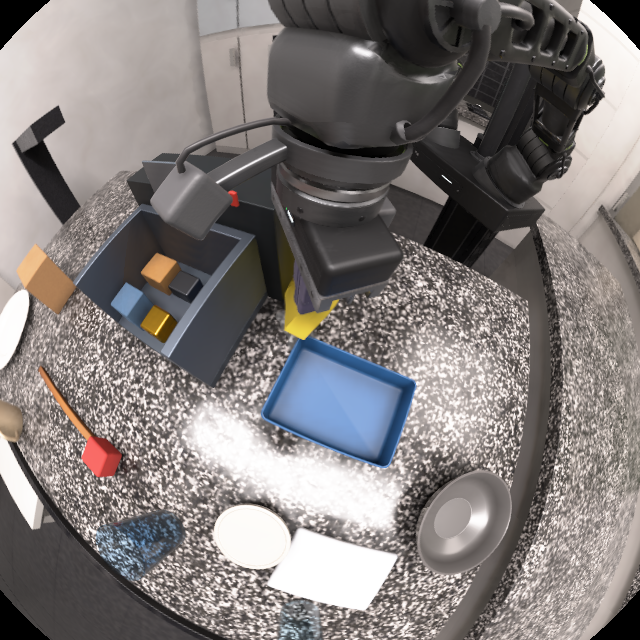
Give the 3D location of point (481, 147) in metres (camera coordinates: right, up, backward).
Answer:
(0.474, 0.507, -0.511)

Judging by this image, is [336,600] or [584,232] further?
[584,232]

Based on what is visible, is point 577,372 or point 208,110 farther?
point 208,110

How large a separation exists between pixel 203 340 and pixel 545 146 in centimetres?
67.0

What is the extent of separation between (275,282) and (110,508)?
1.625 ft

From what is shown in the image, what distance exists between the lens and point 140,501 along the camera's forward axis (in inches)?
9.98

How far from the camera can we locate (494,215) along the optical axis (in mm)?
464

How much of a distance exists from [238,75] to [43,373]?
2.298 m

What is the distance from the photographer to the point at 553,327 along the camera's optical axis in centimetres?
43.2

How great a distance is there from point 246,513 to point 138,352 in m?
0.320

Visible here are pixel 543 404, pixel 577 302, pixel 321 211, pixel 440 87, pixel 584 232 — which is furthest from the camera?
pixel 584 232

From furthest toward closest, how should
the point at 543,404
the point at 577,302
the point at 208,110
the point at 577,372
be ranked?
the point at 208,110 > the point at 577,302 > the point at 543,404 > the point at 577,372

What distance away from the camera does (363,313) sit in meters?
0.429

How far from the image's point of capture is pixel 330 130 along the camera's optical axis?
0.227 ft

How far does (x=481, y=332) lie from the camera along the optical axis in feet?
1.409

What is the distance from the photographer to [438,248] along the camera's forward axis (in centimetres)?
101.4

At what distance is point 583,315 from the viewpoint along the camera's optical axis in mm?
435

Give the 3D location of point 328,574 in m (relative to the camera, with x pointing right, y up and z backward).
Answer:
(0.012, -0.357, -0.225)

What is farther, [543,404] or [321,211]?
[543,404]

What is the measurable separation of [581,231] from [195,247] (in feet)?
8.446

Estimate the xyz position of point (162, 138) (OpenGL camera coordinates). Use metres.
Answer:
(-1.355, 1.561, -1.470)

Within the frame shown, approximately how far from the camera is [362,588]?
0.212 meters

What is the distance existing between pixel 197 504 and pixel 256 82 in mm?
2399
